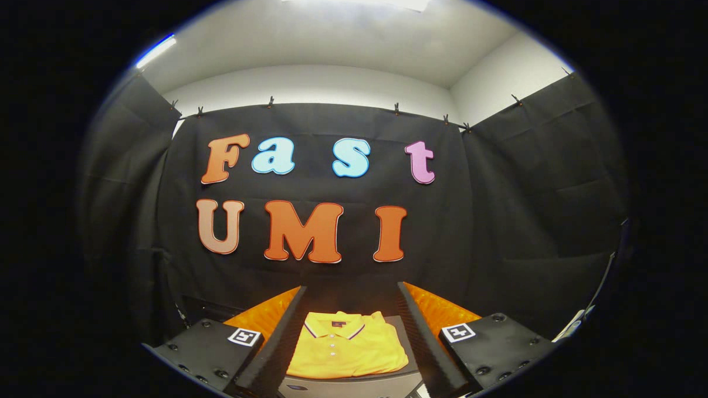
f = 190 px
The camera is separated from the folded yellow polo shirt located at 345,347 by 32.1 cm.
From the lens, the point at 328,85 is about 176.0 cm away.
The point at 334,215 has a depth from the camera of 92.7 cm.
